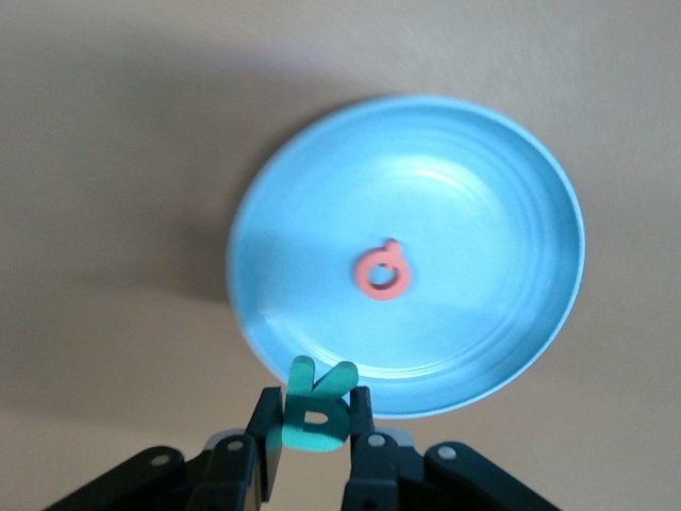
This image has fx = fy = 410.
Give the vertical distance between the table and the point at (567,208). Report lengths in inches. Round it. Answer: ~1 inch.
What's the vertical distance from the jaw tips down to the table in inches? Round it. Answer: ~4 inches.
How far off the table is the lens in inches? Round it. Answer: ~9 inches.
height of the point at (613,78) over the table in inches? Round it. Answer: ~0 inches.
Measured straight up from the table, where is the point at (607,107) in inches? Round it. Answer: ~0 inches.
